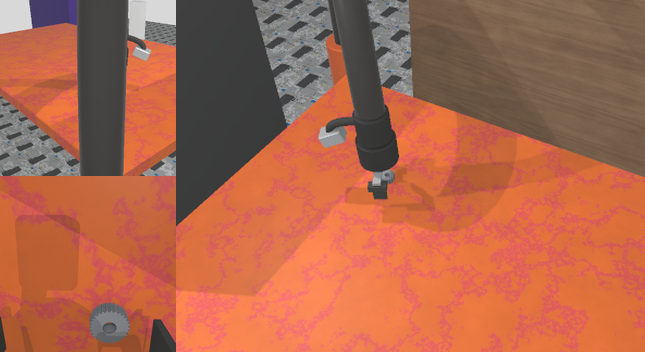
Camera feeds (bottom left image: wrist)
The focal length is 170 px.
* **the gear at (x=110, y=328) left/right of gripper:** right
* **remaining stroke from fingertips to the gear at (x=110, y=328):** 1.5 centimetres
